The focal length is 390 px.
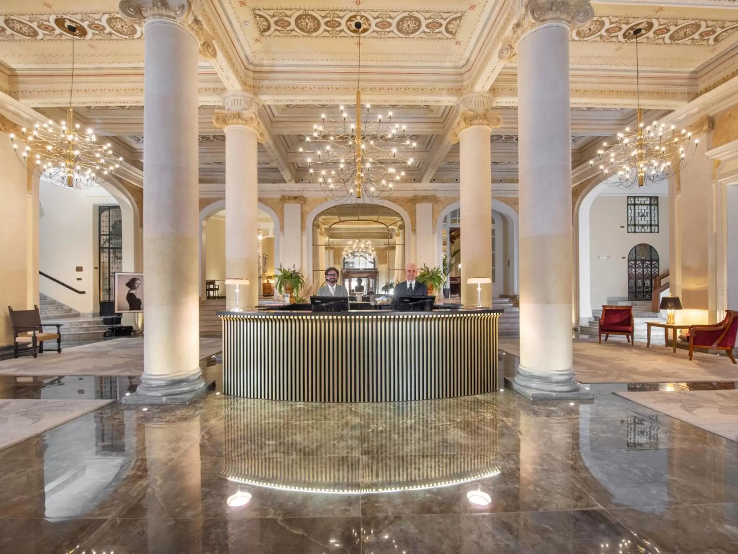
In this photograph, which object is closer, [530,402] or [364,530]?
[364,530]

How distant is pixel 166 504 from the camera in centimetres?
244

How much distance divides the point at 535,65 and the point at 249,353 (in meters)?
5.34

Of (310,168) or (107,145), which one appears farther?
(310,168)

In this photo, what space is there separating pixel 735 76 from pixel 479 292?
6.90 m

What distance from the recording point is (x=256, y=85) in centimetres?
785

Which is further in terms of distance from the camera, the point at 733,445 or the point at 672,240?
the point at 672,240

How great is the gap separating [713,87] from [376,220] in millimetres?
11651

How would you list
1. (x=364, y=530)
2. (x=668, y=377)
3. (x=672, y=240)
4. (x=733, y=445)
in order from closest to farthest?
(x=364, y=530), (x=733, y=445), (x=668, y=377), (x=672, y=240)

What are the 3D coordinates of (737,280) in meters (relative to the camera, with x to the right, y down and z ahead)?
(7.77, 0.08, 8.28)

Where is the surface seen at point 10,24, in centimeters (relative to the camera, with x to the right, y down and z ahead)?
(-619, -435, 655)

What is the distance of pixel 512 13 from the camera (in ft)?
18.5

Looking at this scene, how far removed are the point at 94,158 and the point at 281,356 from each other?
30.6 feet

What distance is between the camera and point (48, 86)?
791cm

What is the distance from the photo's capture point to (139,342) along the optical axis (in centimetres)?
1016

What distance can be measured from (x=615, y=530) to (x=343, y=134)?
6.52m

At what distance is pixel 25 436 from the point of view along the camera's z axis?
3.57m

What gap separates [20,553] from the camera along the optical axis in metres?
1.98

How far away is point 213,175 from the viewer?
49.4ft

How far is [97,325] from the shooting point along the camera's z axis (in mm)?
12006

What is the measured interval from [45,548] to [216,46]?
6.71 metres

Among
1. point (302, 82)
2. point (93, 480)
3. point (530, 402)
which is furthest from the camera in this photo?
point (302, 82)

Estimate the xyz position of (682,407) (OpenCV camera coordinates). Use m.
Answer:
(3.59, 1.50, 4.50)
